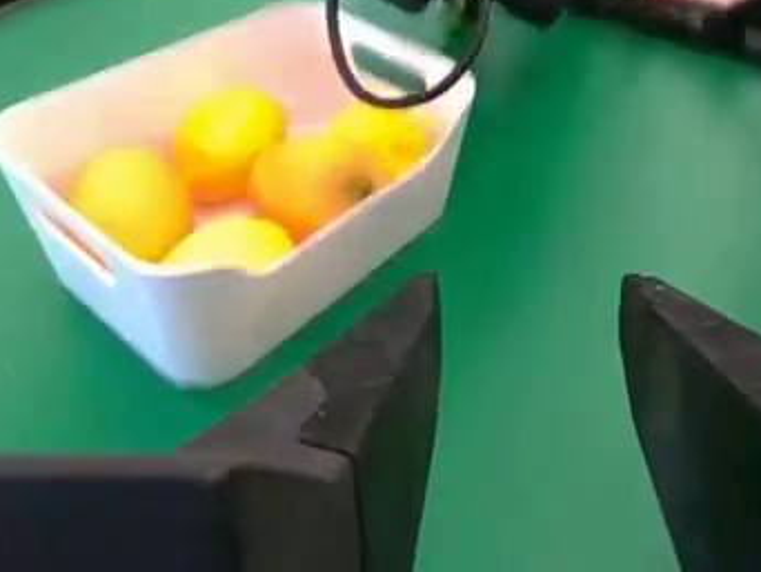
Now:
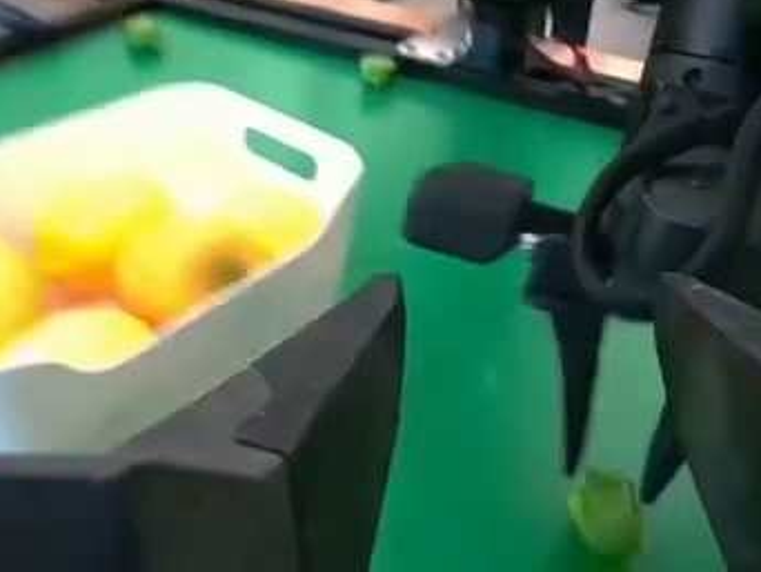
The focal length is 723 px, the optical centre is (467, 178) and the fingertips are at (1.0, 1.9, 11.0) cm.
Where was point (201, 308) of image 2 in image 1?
[334, 221]
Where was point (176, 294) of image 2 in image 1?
[313, 204]
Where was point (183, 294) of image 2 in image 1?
[319, 204]
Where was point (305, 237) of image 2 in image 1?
[422, 155]
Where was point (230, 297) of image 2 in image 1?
[357, 213]
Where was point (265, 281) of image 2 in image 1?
[386, 198]
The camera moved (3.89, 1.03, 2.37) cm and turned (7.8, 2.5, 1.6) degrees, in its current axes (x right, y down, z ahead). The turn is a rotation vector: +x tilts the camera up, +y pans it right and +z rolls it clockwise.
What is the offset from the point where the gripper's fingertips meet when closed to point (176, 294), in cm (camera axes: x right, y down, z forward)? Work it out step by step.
Same point in image 1: (313, 204)
Lens distortion: small
Corrected for the turn = (313, 204) rotated by (-7.8, -2.5, -1.6) degrees = (279, 309)
Disparity in x = 279 − 176 = 103 px
Pixels from centre = 279 − 467 = -188 px
Depth = (focal length × move right − pixels from centre × move ahead) ÷ disparity = (723 × 3.89 − (-188) × 2.37) ÷ 103 = (2812.47 − (-445.56)) ÷ 103 = 3258.03 ÷ 103 = 31.6 cm
Right of the camera = (x − centre x) × depth ÷ focal length = (176 − 467) × 31.6 ÷ 723 = -12.7 cm
Down from the camera = (y − centre y) × depth ÷ focal length = (294 − 178) × 31.6 ÷ 723 = 5.1 cm
From the fingertips = (right, down, depth) − fingertips = (-12.7, 5.1, 31.6) − (1.0, 1.9, 11.0) = (-13.7, 3.2, 20.6) cm
Is that point where the fingertips would close? no
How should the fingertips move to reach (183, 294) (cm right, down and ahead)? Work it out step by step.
Same point in image 1: (319, 204)
Lens distortion: small
Corrected for the turn = (319, 204) rotated by (-7.8, -2.5, -1.6) degrees = (286, 309)
Disparity in x = 286 − 183 = 103 px
Pixels from centre = 286 − 467 = -181 px
Depth = (focal length × move right − pixels from centre × move ahead) ÷ disparity = (723 × 3.89 − (-181) × 2.37) ÷ 103 = (2812.47 − (-428.97)) ÷ 103 = 3241.44 ÷ 103 = 31.5 cm
Right of the camera = (x − centre x) × depth ÷ focal length = (183 − 467) × 31.5 ÷ 723 = -12.4 cm
Down from the camera = (y − centre y) × depth ÷ focal length = (294 − 178) × 31.5 ÷ 723 = 5.1 cm
From the fingertips = (right, down, depth) − fingertips = (-12.4, 5.1, 31.5) − (1.0, 1.9, 11.0) = (-13.4, 3.2, 20.5) cm
Is that point where the fingertips would close? no
